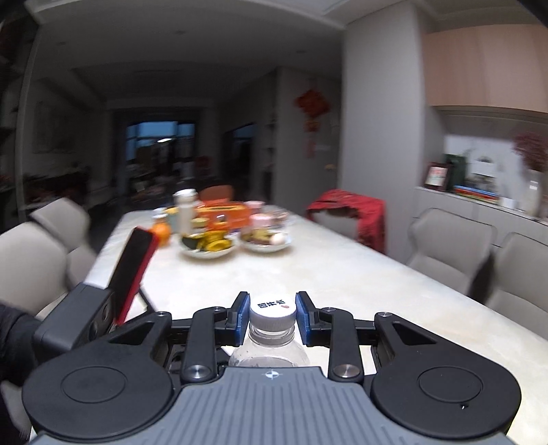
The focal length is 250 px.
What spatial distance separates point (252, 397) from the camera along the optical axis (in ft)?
0.166

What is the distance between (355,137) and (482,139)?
0.888 m

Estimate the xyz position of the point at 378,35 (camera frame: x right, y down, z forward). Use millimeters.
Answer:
(751, -1445, 1285)

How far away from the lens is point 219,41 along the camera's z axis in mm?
1969

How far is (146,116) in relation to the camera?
440.7 cm

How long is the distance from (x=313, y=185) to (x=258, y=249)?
2.927 m

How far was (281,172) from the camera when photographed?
11.031 ft

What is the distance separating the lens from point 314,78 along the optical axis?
2.775m

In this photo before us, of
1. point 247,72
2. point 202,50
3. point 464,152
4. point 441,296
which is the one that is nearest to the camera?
point 441,296

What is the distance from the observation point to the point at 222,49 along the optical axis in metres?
2.141

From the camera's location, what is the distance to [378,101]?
141.3 cm

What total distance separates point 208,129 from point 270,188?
90.15 inches

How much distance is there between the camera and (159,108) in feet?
14.504

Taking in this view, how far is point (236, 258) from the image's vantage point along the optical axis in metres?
0.809

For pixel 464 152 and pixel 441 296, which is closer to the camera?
pixel 441 296

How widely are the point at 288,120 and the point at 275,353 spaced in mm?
3534

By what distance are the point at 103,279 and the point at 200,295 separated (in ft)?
0.939

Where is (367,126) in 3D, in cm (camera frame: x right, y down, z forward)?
(63.1, -74.3, 152.3)

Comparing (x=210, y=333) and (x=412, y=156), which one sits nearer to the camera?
(x=210, y=333)

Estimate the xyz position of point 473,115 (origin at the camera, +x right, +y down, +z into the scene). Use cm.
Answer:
(118.6, -72.2, 103.2)

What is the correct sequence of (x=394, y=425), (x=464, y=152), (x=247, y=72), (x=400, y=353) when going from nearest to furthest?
(x=394, y=425), (x=400, y=353), (x=464, y=152), (x=247, y=72)

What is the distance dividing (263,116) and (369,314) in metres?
3.230

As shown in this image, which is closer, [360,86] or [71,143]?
[360,86]
